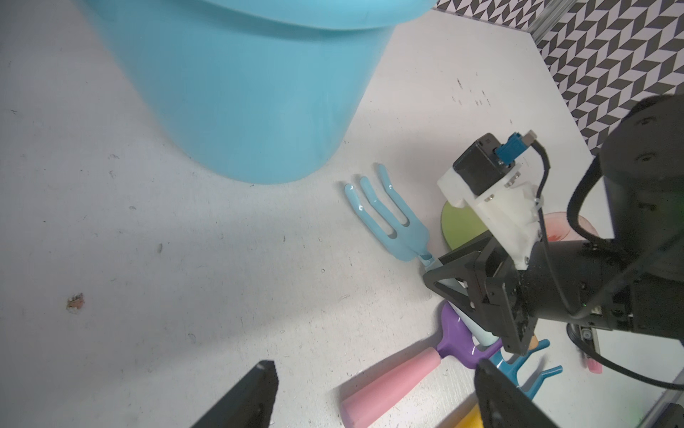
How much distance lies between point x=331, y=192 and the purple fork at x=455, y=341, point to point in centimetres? 19.2 cm
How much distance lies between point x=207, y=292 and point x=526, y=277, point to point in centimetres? 24.4 cm
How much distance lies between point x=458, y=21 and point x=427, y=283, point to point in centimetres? 53.6 cm
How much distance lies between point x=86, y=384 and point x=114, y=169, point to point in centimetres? 14.3 cm
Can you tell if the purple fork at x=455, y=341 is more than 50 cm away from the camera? No
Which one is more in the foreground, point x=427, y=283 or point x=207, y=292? Point x=207, y=292
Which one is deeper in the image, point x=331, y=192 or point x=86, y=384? Point x=331, y=192
